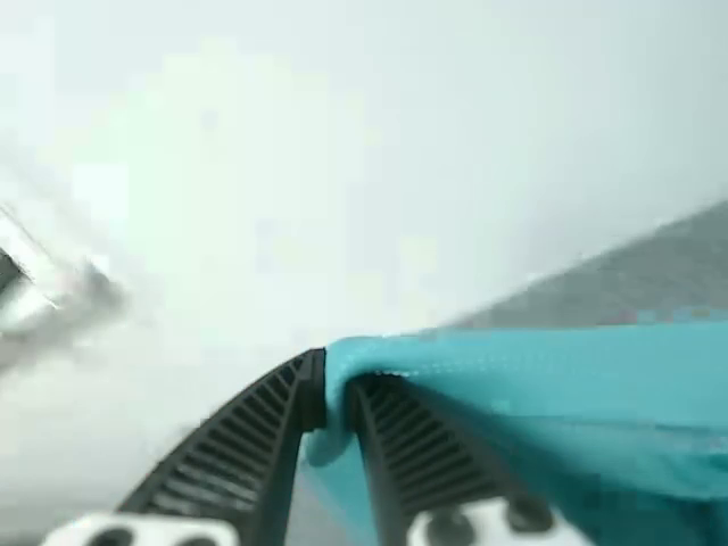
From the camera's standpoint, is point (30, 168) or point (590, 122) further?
point (30, 168)

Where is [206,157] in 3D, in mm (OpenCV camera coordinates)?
(-185, -138, 612)

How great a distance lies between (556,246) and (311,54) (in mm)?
343

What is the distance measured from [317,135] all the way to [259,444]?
1.713ft

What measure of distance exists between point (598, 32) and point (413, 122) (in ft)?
0.642

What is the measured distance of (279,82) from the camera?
56.7 cm

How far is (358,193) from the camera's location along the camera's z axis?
0.599m

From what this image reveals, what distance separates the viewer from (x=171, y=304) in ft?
2.284

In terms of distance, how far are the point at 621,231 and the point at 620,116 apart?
125mm

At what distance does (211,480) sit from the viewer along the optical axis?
86 millimetres

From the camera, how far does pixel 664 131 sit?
1.693ft

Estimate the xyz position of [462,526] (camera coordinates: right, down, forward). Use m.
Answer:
(0.014, 0.036, 0.073)

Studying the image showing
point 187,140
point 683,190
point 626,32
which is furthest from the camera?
point 187,140

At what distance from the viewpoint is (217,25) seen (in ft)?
1.822

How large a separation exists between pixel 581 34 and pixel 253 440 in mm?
536

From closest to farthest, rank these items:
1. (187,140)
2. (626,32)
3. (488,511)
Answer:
(488,511)
(626,32)
(187,140)

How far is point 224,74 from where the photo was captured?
574mm

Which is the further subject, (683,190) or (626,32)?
(683,190)

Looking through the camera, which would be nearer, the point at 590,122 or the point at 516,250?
the point at 590,122

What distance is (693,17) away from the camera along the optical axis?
0.475 meters

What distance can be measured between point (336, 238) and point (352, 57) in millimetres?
203

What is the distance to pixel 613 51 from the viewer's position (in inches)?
19.63

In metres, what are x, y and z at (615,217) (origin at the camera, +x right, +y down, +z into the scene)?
(0.276, -0.061, 0.561)
